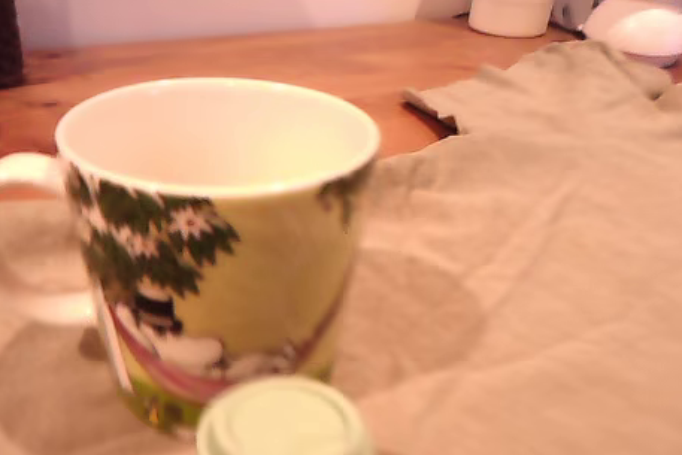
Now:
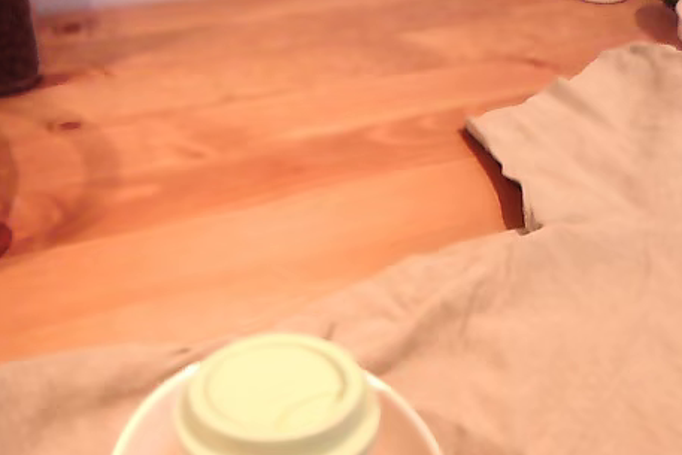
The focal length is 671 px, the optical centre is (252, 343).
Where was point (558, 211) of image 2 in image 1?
[489, 129]
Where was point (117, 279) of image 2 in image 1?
hidden
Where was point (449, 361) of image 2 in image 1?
[398, 219]
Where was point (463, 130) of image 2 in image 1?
[402, 103]
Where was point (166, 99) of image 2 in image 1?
hidden
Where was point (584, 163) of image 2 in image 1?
[510, 112]
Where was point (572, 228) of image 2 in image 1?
[502, 137]
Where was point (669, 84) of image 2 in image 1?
[580, 62]
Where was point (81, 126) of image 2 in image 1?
[59, 104]
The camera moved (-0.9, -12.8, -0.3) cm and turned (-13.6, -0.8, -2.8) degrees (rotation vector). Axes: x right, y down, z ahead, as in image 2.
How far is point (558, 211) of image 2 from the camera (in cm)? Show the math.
Same point in image 1: (489, 129)
Lens distortion: small
With the camera's turn undone = (489, 129) rotated by (13.6, 0.8, 2.8) degrees = (543, -52)
Disparity in y = -52 - 211 = -263 px
Pixels from centre = -52 - 343 = -395 px
Depth = (focal length × move down - pixels from centre × move ahead) / disparity = (671 × (-12.8) - (-395) × (-0.3)) / (-263) = (-8588.8 - 118.5) / (-263) = -8707.3 / (-263) = 33.1 cm
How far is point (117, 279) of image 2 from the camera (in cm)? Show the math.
Same point in image 1: hidden, so can't triangulate
Depth by eye ≈ 30.6 cm
